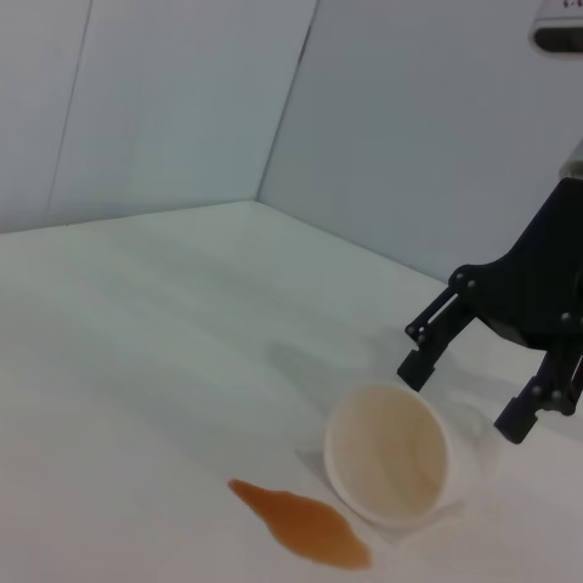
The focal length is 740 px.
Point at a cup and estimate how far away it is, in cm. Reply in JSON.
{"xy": [405, 454], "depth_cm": 42.8}
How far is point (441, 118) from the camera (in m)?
0.839
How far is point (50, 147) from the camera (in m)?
0.618
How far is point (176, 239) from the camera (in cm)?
72.2
